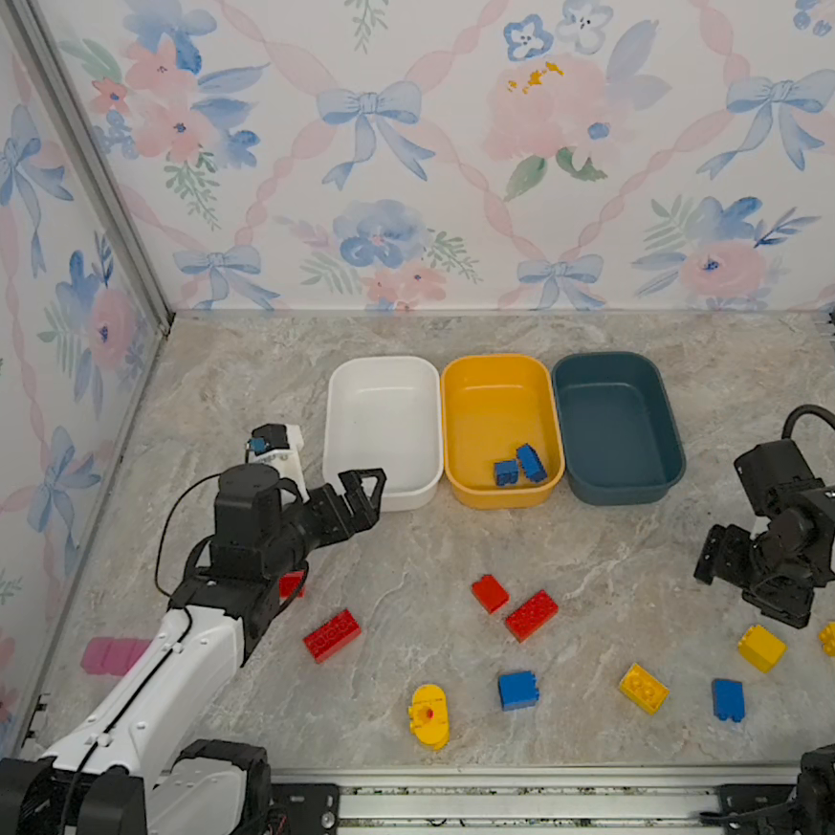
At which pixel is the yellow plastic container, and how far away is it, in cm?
(501, 433), 106.0 cm
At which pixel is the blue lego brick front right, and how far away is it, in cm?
(728, 693), 84.2 cm
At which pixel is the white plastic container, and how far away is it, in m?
(370, 401), 1.142 m
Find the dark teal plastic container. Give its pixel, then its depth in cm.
(622, 438), 106.6 cm
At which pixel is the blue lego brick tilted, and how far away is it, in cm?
(533, 468), 100.2 cm
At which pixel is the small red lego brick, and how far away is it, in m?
(489, 590), 0.916 m
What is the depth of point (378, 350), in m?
1.189
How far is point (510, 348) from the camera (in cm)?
119.2
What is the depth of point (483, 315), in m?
1.233
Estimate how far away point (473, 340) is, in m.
1.204
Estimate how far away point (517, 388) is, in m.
1.103
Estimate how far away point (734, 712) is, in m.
0.824
